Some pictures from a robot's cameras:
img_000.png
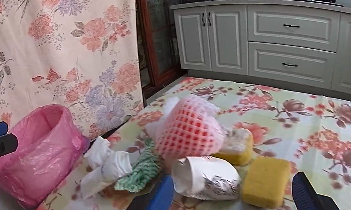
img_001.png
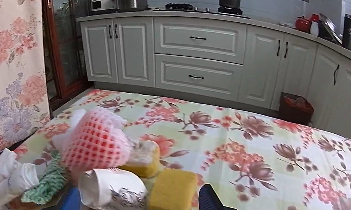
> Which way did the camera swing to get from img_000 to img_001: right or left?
right
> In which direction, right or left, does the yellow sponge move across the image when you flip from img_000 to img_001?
left
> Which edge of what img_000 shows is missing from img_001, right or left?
left
